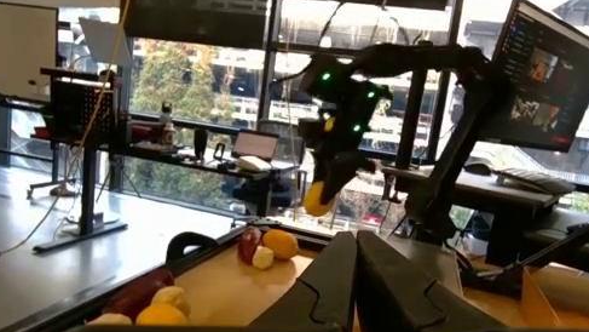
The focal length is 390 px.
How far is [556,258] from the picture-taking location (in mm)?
646

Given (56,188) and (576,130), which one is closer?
(576,130)

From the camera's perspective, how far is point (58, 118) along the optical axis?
2362mm

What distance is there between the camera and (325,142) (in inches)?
25.06

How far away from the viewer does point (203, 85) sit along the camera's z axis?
11.660 ft

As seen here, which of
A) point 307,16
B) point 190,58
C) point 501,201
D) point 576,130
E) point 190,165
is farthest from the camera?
point 190,58

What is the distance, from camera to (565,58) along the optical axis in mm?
1066

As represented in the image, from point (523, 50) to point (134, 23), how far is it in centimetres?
352.2

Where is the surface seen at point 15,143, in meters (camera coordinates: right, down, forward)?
(-2.730, -0.215, 4.009)

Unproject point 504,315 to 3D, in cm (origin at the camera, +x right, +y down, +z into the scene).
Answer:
(33.6, 23.8, 59.3)

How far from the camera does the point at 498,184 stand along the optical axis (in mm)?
1068

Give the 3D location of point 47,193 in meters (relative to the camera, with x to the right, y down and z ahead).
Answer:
(-2.334, 0.262, 3.850)

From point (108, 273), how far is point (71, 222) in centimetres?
95.8

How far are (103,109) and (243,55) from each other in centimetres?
146.7

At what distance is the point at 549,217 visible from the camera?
1058 millimetres

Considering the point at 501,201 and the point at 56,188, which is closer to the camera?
the point at 501,201

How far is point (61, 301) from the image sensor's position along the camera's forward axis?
206.6 cm

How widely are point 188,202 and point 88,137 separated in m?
1.59

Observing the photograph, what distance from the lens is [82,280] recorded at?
7.642 feet

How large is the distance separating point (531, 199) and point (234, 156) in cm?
188.3

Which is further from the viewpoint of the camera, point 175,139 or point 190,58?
point 190,58

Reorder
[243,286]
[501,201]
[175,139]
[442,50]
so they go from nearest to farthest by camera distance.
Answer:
[243,286], [442,50], [501,201], [175,139]

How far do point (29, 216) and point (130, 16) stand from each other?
191.6 cm
